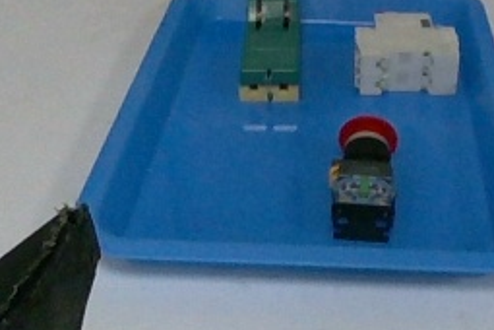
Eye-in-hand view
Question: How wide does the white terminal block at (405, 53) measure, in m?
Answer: Roughly 0.076 m.

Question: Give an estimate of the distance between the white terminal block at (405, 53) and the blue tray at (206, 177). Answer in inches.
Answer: Roughly 6.9 in.

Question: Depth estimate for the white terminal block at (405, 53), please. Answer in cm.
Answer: Around 57.7 cm.

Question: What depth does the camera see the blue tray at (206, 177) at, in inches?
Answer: Roughly 19.9 in from the viewpoint.

